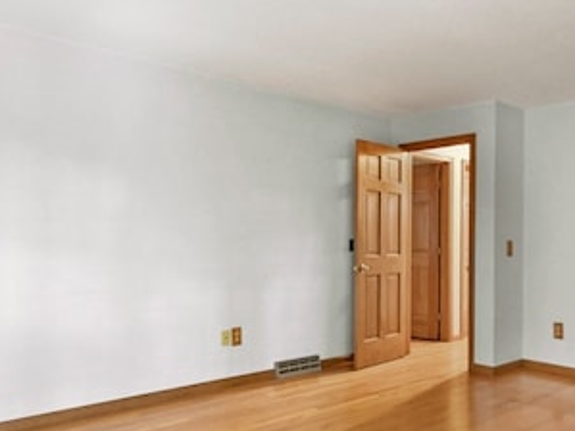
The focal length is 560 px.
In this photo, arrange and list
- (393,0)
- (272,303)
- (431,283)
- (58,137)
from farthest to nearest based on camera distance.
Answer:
(431,283) > (272,303) > (58,137) > (393,0)

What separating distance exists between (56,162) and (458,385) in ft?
10.6

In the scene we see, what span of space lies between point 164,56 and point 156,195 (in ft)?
3.03

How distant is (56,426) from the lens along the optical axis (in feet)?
11.9

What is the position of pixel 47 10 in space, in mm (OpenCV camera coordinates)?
(-1226, -1067, 3277)

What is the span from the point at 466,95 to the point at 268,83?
1.59 m

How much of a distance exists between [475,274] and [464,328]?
2.19 m

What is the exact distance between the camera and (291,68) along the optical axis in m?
4.02

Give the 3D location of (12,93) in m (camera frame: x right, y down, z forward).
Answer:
(-1.55, -0.69, 3.61)

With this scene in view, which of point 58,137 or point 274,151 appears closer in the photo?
point 58,137

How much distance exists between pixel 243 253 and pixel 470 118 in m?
2.26

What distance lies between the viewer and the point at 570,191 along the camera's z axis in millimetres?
4451

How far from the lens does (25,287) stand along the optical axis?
11.9 feet

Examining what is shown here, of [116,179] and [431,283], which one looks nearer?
[116,179]

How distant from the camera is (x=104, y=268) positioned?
3896 mm

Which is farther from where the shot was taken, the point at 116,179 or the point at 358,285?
the point at 358,285

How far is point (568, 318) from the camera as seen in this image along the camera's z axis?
4.41 meters

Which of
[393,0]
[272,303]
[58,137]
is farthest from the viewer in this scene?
[272,303]

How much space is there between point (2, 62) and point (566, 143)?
13.4 ft

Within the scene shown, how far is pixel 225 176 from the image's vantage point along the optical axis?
4431 millimetres

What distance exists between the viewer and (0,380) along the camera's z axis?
138 inches

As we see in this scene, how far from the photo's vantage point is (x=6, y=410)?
3.52 m

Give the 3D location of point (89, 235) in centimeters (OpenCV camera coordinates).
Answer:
(-122, 14, 384)
